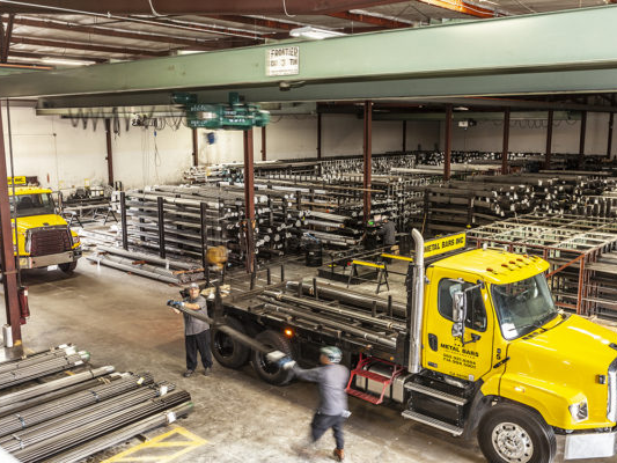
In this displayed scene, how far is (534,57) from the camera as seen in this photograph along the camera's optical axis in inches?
219

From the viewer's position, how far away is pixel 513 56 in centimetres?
567

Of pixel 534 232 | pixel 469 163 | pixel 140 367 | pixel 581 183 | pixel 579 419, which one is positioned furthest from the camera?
pixel 469 163

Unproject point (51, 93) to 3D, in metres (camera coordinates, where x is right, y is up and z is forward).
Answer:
(-4.58, 2.46, 10.46)

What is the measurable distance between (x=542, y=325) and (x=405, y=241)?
564 inches

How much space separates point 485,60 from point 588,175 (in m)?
23.9

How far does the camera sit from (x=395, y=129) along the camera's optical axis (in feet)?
157

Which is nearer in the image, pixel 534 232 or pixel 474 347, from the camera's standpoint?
pixel 474 347

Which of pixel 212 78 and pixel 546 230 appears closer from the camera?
pixel 212 78

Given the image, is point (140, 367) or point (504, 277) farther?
point (140, 367)

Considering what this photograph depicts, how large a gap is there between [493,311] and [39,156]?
2433 centimetres

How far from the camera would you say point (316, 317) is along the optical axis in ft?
31.6

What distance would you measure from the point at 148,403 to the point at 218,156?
85.6 feet

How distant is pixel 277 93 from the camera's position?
11.6 meters

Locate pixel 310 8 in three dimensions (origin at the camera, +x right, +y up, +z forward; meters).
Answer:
(0.02, 2.35, 6.17)

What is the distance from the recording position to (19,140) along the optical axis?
25626 mm

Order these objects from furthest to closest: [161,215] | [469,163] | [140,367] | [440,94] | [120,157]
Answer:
[469,163] → [120,157] → [161,215] → [140,367] → [440,94]

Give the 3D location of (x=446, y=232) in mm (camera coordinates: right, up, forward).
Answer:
(5059, -21, 21491)

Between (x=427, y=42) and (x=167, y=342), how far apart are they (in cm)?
886

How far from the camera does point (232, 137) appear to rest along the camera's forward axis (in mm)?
34460

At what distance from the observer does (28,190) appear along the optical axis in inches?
733

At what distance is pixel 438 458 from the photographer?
314 inches

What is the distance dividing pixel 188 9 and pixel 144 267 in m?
12.6
